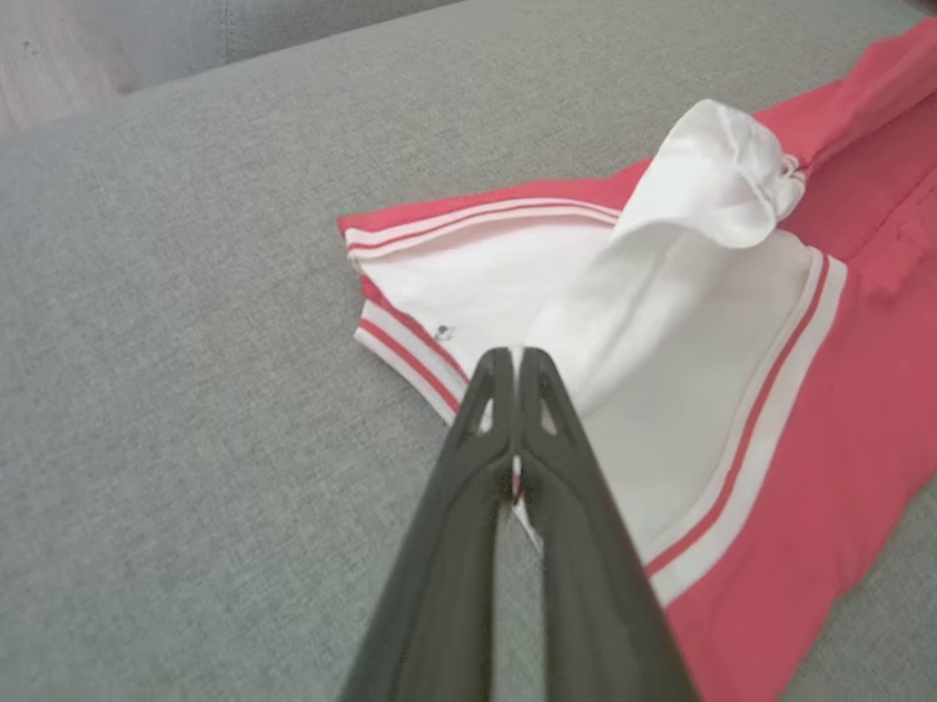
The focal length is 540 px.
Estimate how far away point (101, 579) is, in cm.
14.8
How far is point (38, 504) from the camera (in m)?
0.156
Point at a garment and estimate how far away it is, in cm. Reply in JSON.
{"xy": [780, 292], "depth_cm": 20.5}
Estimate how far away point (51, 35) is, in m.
0.811
